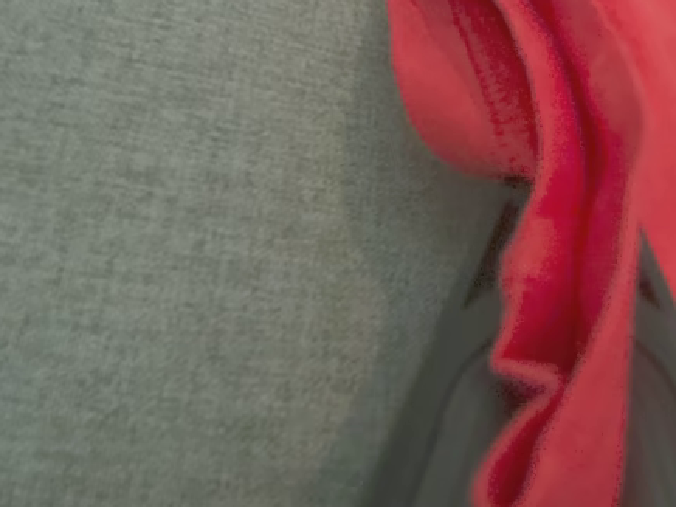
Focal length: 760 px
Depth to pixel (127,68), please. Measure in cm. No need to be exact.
roughly 14 centimetres
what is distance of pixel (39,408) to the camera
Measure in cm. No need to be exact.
roughly 12 centimetres
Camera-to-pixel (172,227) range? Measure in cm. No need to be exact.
roughly 13 centimetres
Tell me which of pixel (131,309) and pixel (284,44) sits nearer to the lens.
pixel (131,309)
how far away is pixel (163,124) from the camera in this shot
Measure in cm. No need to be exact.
roughly 14 centimetres
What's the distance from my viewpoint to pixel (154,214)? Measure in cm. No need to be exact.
roughly 13 centimetres
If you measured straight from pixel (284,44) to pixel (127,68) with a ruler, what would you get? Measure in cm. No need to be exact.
roughly 3 centimetres
